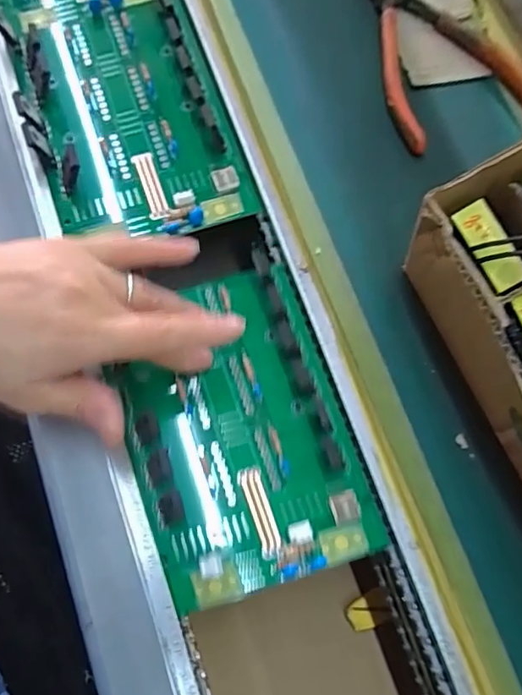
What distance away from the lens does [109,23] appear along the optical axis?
410mm

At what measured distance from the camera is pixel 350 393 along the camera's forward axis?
30.9cm

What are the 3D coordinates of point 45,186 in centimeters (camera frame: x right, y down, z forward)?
(-14.5, -9.8, 36.2)

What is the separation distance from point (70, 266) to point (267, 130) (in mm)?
180

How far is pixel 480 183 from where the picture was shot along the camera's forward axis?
11.12 inches

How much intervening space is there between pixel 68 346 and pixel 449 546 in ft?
0.705

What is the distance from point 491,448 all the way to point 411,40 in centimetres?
27.9

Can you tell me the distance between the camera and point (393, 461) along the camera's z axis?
0.952 feet

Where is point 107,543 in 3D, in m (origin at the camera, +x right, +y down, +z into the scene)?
(-0.082, 0.106, 0.256)

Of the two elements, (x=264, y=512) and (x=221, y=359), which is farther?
(x=221, y=359)

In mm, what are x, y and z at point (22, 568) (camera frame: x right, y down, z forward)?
(-165, 154, 324)

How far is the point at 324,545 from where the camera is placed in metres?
0.278

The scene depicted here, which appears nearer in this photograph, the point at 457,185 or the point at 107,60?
the point at 457,185

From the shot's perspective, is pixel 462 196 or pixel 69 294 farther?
pixel 462 196

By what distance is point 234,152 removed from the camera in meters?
0.371

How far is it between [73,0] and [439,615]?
46.5 cm

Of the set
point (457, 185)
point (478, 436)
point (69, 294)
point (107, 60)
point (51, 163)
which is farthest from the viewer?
point (107, 60)

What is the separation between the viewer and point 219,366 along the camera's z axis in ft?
1.023

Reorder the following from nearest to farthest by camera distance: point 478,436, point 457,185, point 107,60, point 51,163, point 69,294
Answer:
point 69,294
point 457,185
point 478,436
point 51,163
point 107,60

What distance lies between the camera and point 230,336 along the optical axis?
26.8cm

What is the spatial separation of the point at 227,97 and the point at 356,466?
0.253 metres

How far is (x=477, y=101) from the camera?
409 millimetres

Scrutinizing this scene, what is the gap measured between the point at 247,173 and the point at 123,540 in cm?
24.4
